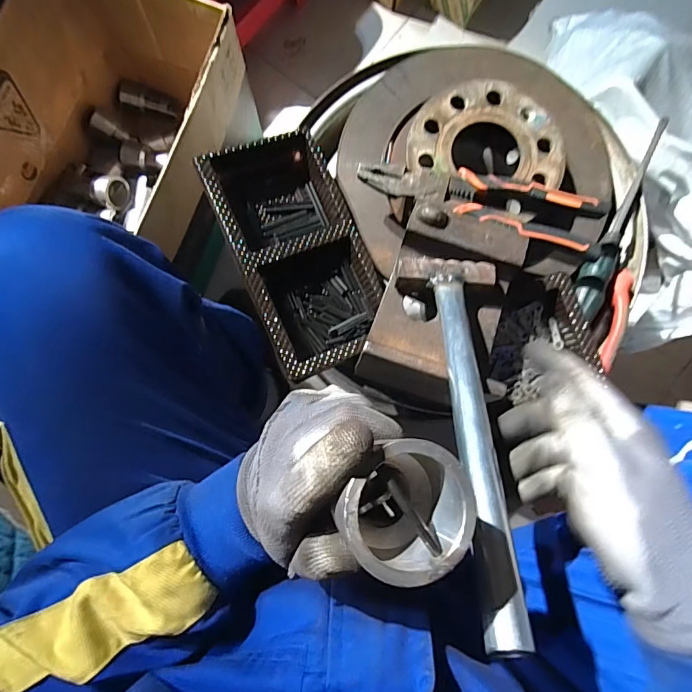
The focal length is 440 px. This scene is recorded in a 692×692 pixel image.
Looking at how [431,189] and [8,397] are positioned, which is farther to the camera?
[431,189]

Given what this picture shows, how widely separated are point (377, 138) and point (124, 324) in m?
0.30

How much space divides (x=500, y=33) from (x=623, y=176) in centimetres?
53.2

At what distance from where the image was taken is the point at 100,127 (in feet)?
2.23

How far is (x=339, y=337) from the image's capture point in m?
0.42

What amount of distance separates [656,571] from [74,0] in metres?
0.80

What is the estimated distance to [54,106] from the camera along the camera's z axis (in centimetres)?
58.8

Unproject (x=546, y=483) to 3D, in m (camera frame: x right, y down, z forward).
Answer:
(0.129, 0.088, 0.281)

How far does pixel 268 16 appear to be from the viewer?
73.1 cm

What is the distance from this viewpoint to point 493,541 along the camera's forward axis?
21.1cm

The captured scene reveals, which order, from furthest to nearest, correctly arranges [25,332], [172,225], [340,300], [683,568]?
[172,225]
[340,300]
[25,332]
[683,568]

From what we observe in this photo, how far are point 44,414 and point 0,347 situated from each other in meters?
0.05

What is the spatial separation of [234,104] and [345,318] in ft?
1.25

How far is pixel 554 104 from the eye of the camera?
0.44 m

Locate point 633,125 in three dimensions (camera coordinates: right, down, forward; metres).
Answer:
(0.387, -0.297, 0.587)

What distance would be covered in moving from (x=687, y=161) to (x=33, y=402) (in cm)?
72.6

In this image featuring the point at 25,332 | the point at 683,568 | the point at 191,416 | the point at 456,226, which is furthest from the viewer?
the point at 456,226

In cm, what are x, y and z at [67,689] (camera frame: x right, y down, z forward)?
(-15.2, 18.7, 23.9)

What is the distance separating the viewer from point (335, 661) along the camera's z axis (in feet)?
0.73

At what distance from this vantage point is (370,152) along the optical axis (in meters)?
0.43

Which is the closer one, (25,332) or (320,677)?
(320,677)

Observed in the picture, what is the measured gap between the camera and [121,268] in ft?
0.96

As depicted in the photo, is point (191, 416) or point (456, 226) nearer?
point (191, 416)
